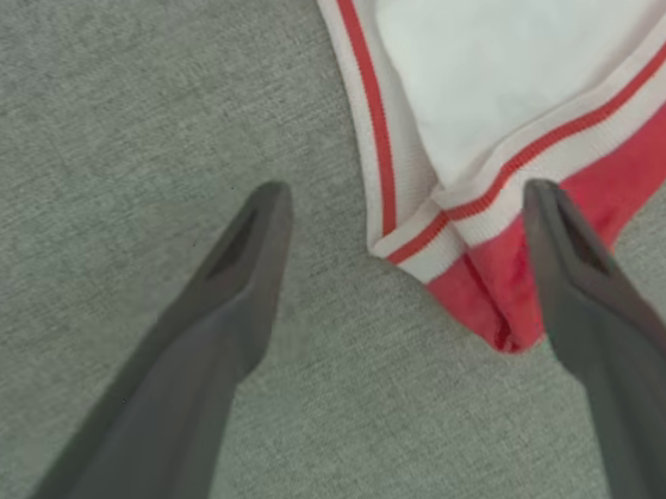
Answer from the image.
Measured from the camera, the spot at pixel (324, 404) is 17 cm away.
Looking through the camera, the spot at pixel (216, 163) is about 15 cm away.
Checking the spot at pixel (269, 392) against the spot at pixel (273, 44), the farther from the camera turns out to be the spot at pixel (269, 392).
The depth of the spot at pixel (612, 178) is 14 cm.
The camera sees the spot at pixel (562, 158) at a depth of 13 cm.
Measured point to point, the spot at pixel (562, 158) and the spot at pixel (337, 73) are 6 cm apart.
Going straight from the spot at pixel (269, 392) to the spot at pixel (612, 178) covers 11 cm.
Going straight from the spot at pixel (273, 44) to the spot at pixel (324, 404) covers 10 cm.
